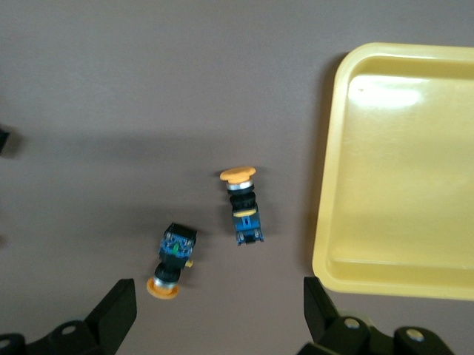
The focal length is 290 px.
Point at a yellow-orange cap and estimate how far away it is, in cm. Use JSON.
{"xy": [238, 175], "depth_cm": 29.5}
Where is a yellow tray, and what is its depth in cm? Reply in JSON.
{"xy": [395, 229], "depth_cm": 33.5}
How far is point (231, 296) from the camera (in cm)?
35.8
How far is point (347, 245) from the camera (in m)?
0.341
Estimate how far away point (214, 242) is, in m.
0.344
